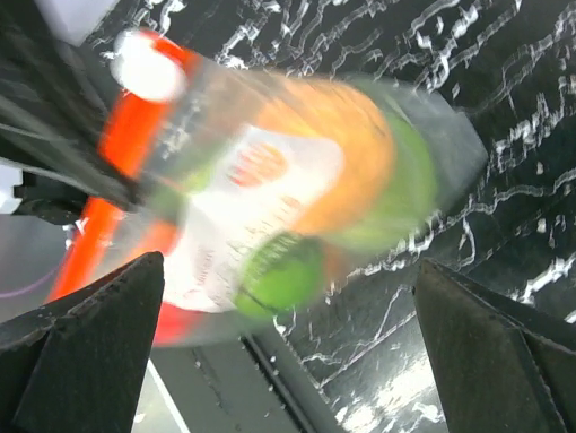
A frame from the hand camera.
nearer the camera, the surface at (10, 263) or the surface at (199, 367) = the surface at (199, 367)
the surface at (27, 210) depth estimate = 45.9 centimeters
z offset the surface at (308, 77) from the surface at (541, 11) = 9.8 centimeters
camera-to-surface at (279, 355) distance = 46.9 centimeters
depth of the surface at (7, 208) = 44.5 centimeters
